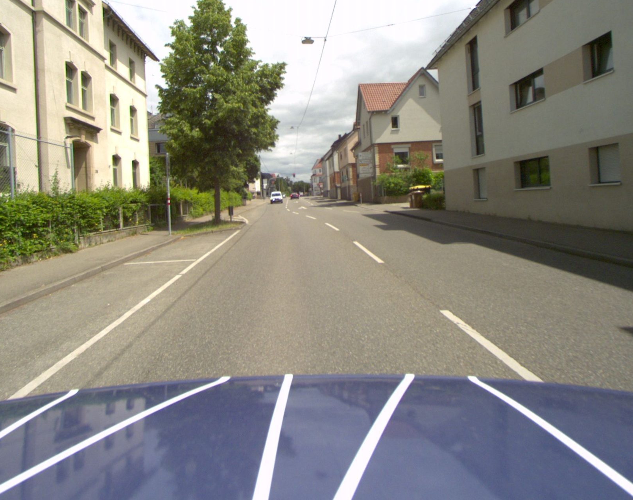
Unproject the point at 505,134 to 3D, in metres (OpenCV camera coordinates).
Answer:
(7.08, -4.42, 13.61)

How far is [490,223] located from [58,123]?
18284 mm

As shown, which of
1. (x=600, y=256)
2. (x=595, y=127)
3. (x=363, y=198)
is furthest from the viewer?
(x=363, y=198)

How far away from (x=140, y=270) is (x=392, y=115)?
2808 centimetres

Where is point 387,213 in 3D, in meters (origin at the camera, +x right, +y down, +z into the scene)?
(3.92, -2.12, 20.48)

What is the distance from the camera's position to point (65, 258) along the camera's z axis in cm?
942

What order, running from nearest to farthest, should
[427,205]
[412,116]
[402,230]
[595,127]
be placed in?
1. [595,127]
2. [402,230]
3. [427,205]
4. [412,116]

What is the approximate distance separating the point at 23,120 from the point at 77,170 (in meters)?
4.43

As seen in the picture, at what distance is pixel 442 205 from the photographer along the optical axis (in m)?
20.0

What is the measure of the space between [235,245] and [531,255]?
8057 mm

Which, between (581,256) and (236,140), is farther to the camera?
(236,140)

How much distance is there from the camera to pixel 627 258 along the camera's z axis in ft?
23.6

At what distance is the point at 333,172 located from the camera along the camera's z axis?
63.8m

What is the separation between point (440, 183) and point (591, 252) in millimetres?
24252

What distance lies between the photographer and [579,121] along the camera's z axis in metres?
10.3

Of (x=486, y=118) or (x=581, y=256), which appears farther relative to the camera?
(x=486, y=118)

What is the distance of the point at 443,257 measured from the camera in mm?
8453

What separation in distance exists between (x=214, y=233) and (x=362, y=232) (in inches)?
245

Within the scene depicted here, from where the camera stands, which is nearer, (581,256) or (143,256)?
(581,256)

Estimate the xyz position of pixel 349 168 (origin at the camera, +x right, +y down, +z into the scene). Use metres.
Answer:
(4.15, -10.69, 46.21)

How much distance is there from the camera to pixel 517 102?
42.7ft

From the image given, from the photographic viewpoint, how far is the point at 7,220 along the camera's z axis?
749cm

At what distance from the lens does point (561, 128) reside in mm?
10922
